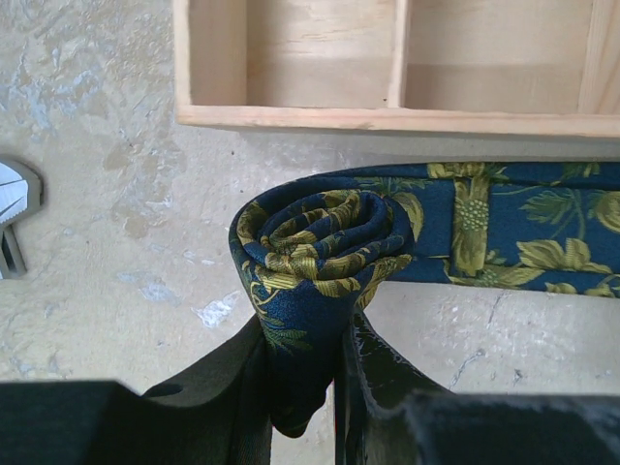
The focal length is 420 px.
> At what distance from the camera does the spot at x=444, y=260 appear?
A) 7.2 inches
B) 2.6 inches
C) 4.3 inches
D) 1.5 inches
A)
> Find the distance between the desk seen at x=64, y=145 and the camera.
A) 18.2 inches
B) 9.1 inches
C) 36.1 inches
B)
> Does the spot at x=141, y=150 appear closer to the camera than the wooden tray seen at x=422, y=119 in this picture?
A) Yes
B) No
B)
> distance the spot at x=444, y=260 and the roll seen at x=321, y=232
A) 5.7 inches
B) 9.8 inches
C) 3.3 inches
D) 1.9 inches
C)
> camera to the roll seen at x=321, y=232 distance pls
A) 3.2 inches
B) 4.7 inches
B)
